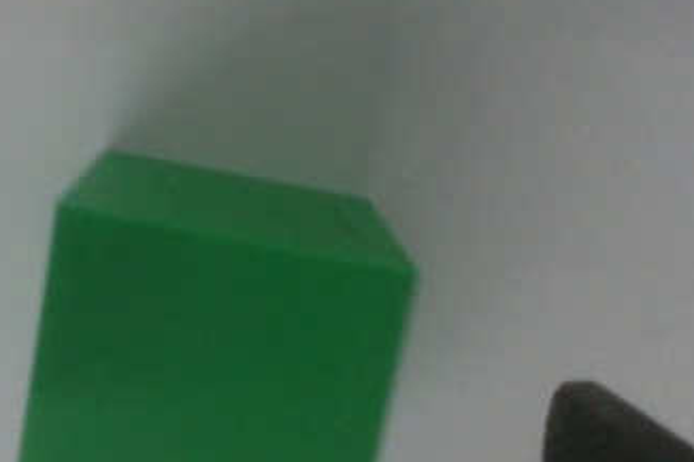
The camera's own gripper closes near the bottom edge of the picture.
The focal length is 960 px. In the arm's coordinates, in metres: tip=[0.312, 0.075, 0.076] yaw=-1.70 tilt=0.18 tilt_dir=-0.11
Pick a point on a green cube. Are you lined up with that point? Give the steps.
Green cube: pixel (211, 394)
Going straight down, the gripper lands at: (252, 415)
Offset right in the image: about -0.005 m
Offset up in the image: about 0.002 m
Image right, in the arm's axes = (cos(yaw), sin(yaw)) = (cos(-1.70), sin(-1.70)) = (-0.129, -0.992)
Image up, in the arm's axes = (-sin(yaw), cos(yaw)) = (0.992, -0.129)
Move = offset right * image right + offset up * image up = -0.005 * (-0.129, -0.992) + 0.002 * (0.992, -0.129) = (0.003, 0.005) m
Target = tip + move = (0.312, 0.075) + (0.003, 0.005) = (0.315, 0.080) m
Distance to move = sqrt(0.003^2 + 0.005^2) = 0.006 m
Lined up (within 0.02 m)? 0.006 < 0.02, so yes
